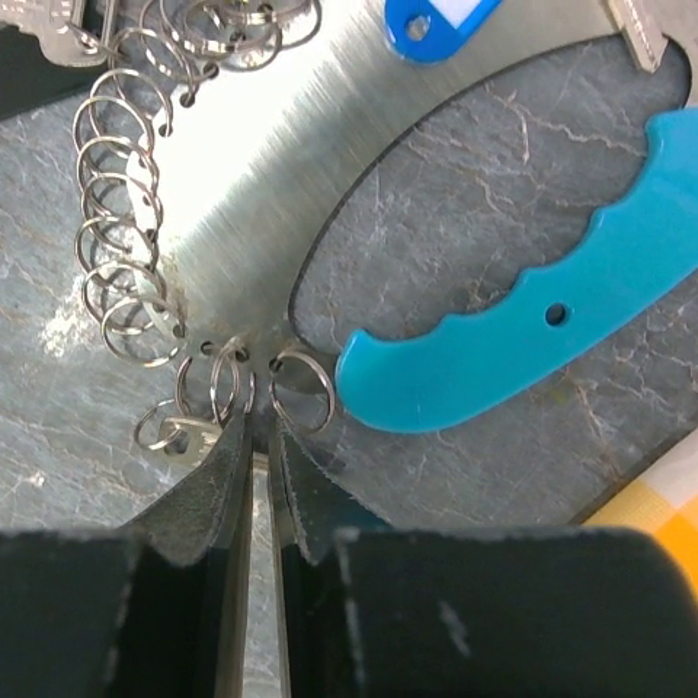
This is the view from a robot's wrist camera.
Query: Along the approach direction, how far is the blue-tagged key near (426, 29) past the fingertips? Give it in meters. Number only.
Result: 0.070
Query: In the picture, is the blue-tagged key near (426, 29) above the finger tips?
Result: yes
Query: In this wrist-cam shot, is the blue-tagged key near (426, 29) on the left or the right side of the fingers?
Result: right
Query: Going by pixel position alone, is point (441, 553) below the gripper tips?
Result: yes
